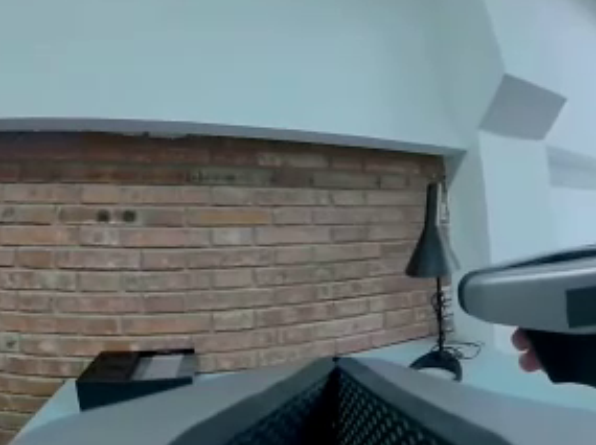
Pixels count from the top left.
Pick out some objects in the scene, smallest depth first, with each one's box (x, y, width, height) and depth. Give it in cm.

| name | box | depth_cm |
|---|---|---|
| black box | [75, 349, 122, 63] | 52.3 |
| black desk lamp | [406, 182, 56, 198] | 74.0 |

